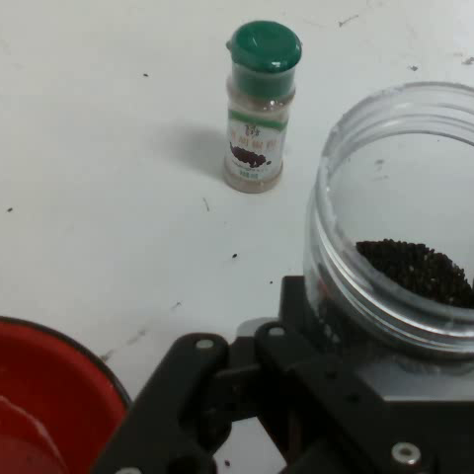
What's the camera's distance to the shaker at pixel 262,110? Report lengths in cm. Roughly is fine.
32 centimeters

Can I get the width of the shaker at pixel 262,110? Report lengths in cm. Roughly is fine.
3 centimeters

